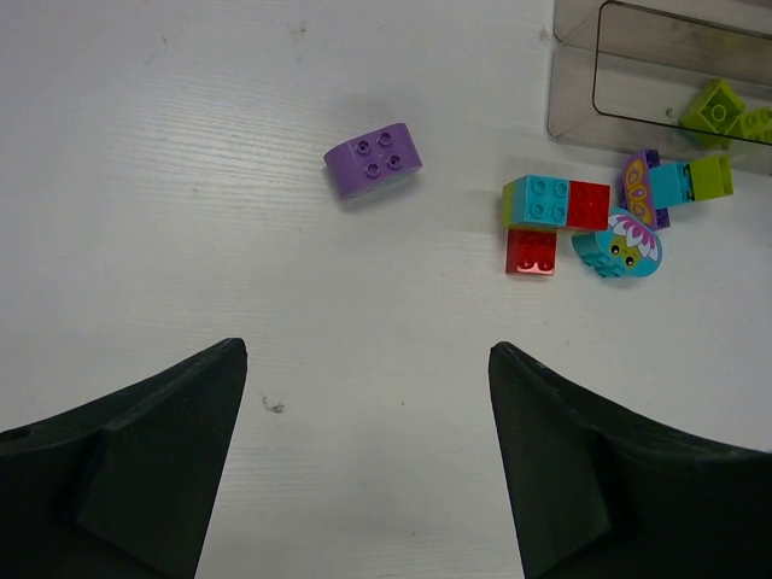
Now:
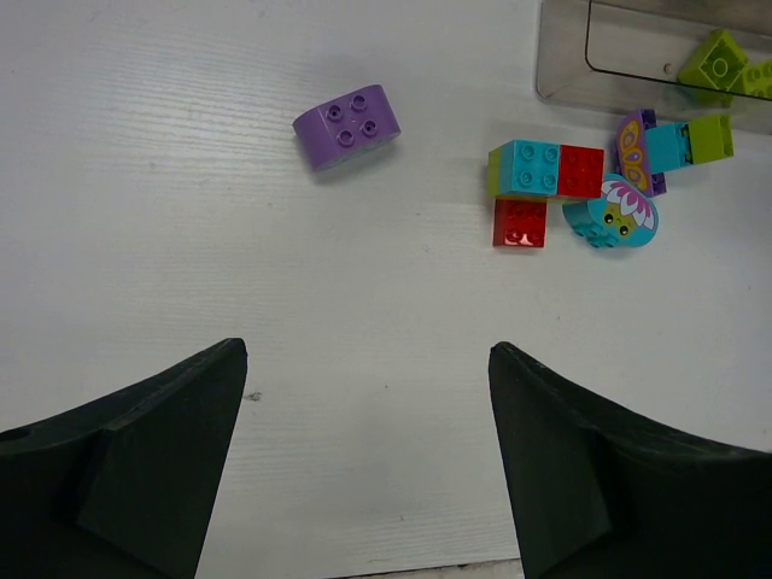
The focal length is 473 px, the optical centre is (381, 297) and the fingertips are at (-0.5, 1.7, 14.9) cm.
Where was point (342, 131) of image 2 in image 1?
[370, 164]
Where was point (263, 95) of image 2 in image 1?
[297, 130]
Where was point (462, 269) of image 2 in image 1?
[476, 294]
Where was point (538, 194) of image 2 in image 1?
[549, 225]
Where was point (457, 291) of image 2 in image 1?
[471, 314]
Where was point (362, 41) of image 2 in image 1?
[389, 84]
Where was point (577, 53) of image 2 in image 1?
[585, 98]
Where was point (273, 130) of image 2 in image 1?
[305, 162]
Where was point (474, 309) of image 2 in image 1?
[487, 332]
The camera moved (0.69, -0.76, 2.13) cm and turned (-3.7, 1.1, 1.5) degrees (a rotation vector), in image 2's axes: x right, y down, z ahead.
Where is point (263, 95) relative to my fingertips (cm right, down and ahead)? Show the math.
Match in image 1: (297, 130)
Lens distortion: small
Corrected for the turn = (297, 130) rotated by (3.7, -1.1, -1.5) degrees = (280, 97)
Shift in x = 280 - 263 = 17 px
Pixels from centre = 280 - 381 = -101 px
Depth = (focal length × move right - pixels from centre × move ahead) / shift = (473 × 0.69 - (-101) × 2.13) / 17 = (326.37 - (-215.13)) / 17 = 541.5 / 17 = 31.9 cm
Right of the camera = (x - centre x) × depth / focal length = (263 - 381) × 31.9 / 473 = -8.0 cm
Down from the camera = (y - centre y) × depth / focal length = (95 - 297) × 31.9 / 473 = -13.6 cm
Offset = (right, down, depth) - fingertips = (-8.0, -13.6, 31.9) - (-0.5, 1.7, 14.9) = (-7.5, -15.3, 17.0) cm
Between the fingers? no
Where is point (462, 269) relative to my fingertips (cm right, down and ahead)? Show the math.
Match in image 1: (476, 294)
Lens distortion: small
Corrected for the turn = (476, 294) rotated by (3.7, -1.1, -1.5) degrees = (466, 261)
Shift in y = 261 - 269 = -8 px, too small to triangulate
Depth ≈ 34.6 cm
Right of the camera = (x - centre x) × depth / focal length = (462 - 381) × 34.6 / 473 = 5.9 cm
Down from the camera = (y - centre y) × depth / focal length = (269 - 297) × 34.6 / 473 = -2.0 cm
Offset = (right, down, depth) - fingertips = (5.9, -2.0, 34.6) - (-0.5, 1.7, 14.9) = (6.4, -3.7, 19.7) cm
Between the fingers? no
